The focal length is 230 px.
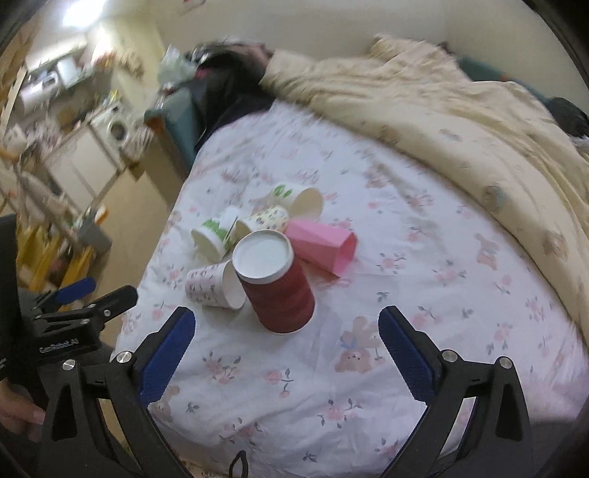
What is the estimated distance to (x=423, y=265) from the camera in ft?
1.016

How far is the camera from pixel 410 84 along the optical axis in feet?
2.138

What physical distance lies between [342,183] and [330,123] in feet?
0.987

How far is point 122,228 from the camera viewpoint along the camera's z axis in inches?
53.40

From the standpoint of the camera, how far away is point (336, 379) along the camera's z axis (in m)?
0.231

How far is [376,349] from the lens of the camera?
249 mm

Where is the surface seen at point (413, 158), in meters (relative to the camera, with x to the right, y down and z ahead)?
(0.277, -0.187, 0.458)

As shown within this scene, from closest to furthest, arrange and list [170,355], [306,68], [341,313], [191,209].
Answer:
[170,355] < [341,313] < [191,209] < [306,68]

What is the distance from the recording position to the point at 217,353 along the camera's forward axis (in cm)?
27.1

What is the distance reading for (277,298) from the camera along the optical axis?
0.746 ft

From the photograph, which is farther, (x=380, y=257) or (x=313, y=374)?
(x=380, y=257)

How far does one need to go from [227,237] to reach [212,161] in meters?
0.320

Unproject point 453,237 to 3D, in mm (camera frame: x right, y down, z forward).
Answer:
(267, -4, 317)

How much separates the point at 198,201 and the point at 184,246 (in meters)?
0.126

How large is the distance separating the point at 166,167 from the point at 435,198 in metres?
0.967

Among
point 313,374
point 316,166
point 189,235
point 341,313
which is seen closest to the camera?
point 313,374

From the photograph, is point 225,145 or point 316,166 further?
point 225,145

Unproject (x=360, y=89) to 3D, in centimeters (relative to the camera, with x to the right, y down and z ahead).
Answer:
(21.8, -48.5, 60.9)

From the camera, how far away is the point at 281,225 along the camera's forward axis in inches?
13.78

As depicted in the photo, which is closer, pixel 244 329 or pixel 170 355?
pixel 170 355

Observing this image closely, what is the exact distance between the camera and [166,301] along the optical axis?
0.327 metres

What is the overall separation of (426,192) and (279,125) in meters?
0.493

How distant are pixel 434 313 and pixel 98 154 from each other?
303.4cm
